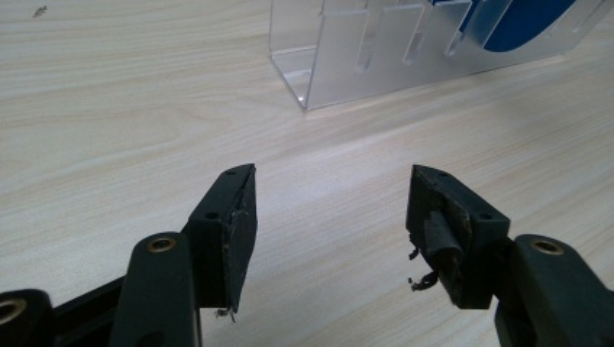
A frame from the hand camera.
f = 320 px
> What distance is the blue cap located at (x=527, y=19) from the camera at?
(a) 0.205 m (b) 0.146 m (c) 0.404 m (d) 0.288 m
(a) 0.205 m
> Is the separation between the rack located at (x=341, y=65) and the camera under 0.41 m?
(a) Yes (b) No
(a) Yes
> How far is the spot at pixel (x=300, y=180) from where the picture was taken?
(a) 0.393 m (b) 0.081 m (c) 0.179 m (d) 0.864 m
(c) 0.179 m
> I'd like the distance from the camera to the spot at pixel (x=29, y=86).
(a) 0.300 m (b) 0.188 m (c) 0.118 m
(b) 0.188 m
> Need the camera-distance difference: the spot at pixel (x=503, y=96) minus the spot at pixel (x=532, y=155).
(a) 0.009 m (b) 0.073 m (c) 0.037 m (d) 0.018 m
(c) 0.037 m
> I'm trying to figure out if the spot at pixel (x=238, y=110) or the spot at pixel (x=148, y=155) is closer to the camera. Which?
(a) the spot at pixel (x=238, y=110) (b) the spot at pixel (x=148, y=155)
(b) the spot at pixel (x=148, y=155)
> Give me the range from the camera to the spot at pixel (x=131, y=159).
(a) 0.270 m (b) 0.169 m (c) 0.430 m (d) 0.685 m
(b) 0.169 m
